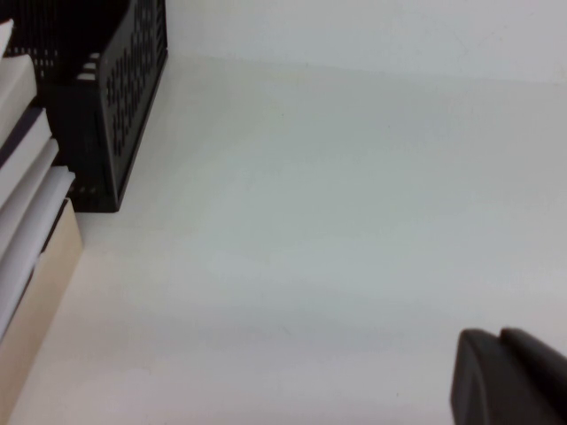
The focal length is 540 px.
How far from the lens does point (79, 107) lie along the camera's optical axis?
1.005ft

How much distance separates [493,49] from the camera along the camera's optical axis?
1.793 ft

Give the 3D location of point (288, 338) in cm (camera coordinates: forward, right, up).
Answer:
(30.0, 0.4, -6.4)

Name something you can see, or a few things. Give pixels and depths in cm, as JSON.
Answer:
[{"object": "stand", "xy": [119, 106], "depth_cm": 35.0}]

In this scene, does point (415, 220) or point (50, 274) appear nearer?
point (50, 274)

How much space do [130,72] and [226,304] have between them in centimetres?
18.7

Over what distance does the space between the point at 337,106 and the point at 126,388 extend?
0.32 metres

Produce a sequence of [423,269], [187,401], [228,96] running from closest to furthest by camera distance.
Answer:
[187,401]
[423,269]
[228,96]

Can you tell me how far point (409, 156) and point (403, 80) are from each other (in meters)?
0.14

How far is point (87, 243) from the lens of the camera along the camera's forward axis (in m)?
0.34

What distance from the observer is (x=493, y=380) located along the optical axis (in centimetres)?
9.2

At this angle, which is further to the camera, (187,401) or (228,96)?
(228,96)

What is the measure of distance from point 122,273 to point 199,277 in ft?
0.15

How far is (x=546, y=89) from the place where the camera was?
1.835ft

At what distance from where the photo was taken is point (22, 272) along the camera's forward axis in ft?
0.86

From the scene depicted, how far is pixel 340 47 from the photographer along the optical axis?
0.55 meters

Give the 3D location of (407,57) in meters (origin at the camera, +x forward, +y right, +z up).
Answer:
(0.551, 0.128, 0.170)

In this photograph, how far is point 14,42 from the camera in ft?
1.33
